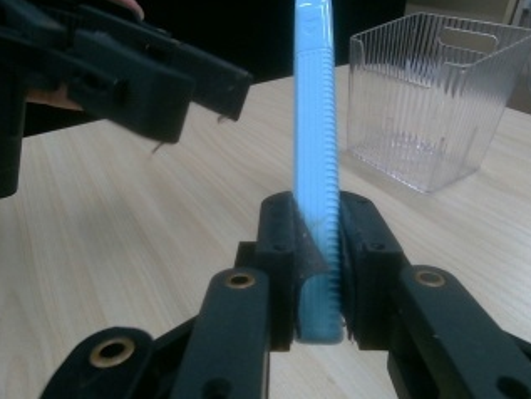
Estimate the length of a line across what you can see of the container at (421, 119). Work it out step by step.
Actual size ≈ 12.3 cm
Edge pixels: (349, 90), (502, 114)
Size in the image = √((502 − 349)² + (114 − 90)²) = 155 px
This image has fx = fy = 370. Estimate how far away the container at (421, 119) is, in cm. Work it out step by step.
Depth = focal length × actual size ÷ size in the image = 370 × 12.3 ÷ 155 = 29.4 cm
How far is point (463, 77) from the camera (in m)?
0.237
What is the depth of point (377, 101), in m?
0.296
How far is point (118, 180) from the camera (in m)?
0.317
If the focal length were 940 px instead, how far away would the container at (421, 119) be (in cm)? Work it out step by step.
Depth = focal length × actual size ÷ size in the image = 940 × 12.3 ÷ 155 = 74.6 cm
